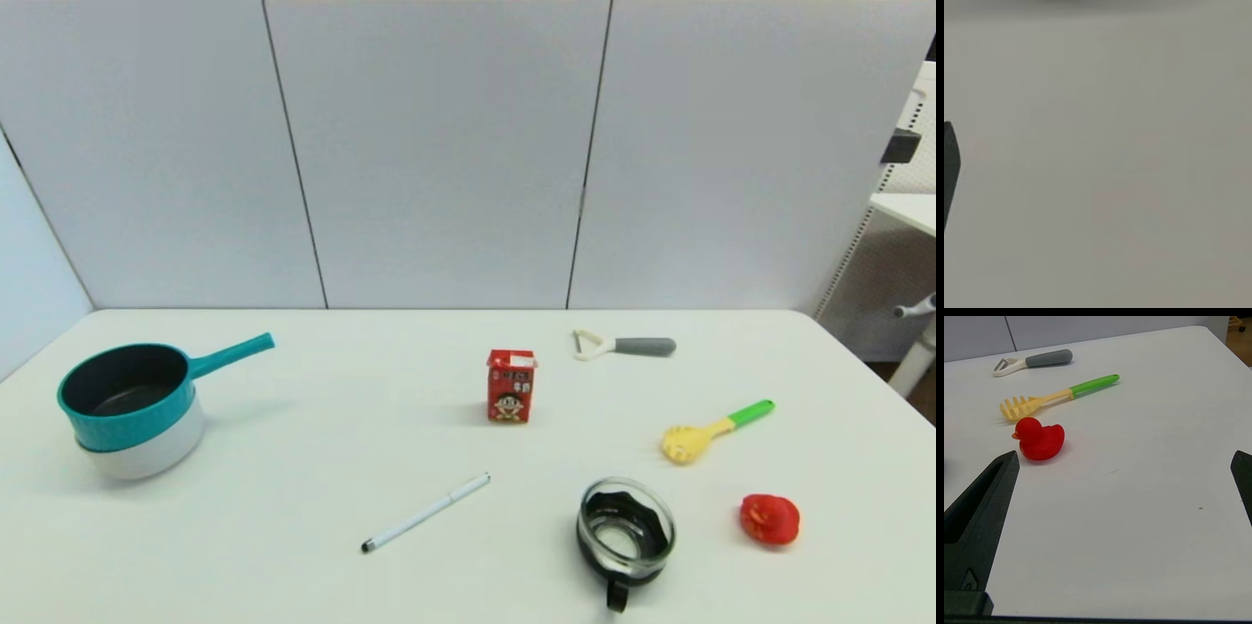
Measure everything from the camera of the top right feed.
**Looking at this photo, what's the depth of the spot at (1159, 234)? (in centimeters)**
22.8

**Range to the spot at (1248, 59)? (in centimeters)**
28.2

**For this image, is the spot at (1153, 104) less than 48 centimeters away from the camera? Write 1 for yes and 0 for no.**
1

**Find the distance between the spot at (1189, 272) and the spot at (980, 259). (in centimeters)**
7.0

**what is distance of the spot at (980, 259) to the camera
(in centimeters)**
23.1

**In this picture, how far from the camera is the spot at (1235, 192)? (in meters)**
0.236

